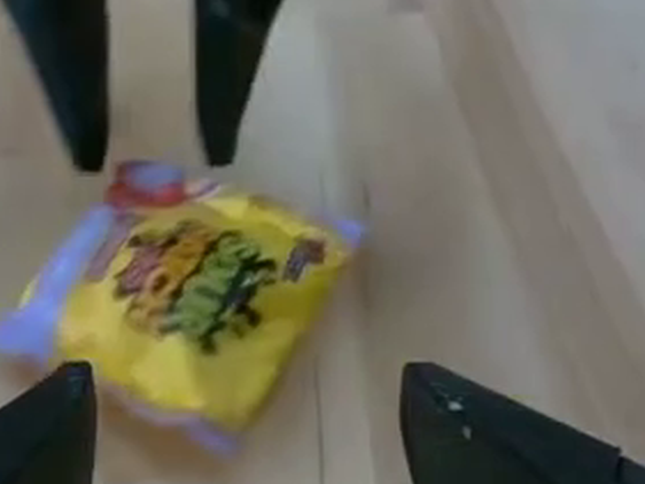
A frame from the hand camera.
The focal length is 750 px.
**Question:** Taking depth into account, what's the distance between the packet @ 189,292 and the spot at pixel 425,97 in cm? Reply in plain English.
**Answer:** Straight line: 12.9 cm.

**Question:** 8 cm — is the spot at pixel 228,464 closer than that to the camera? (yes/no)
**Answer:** no

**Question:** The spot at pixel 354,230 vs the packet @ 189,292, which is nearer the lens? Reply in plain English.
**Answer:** The packet @ 189,292 sits closer.

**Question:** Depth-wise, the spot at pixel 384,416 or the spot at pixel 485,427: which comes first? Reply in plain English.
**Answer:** The spot at pixel 485,427 is the nearer one.

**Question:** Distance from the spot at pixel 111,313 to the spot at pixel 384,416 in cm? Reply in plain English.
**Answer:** The distance is about 6.9 cm.

